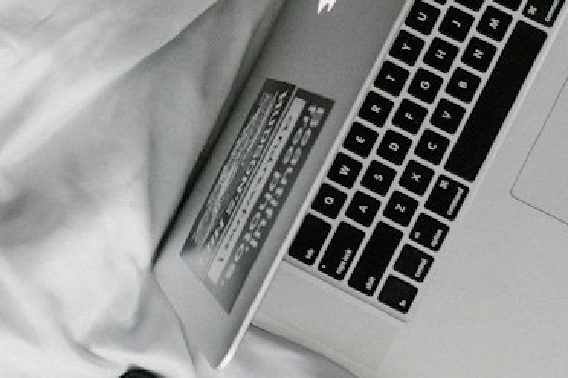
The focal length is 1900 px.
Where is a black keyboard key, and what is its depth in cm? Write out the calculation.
Location: (497, 101)
Edge pixels: (457, 174), (535, 26)
Apparent size = √((535 − 457)² + (174 − 26)²) = 167 px
Real size ≈ 8.6 cm
Depth = focal length × real size / apparent size = 1900 × 8.6 / 167 = 97.8 cm
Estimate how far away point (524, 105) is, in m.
0.981
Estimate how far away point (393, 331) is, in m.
0.981
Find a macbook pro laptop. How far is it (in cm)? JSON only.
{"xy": [493, 73], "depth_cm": 97.6}
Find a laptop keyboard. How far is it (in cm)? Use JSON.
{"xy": [457, 63], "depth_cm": 97.4}
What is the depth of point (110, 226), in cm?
95.8
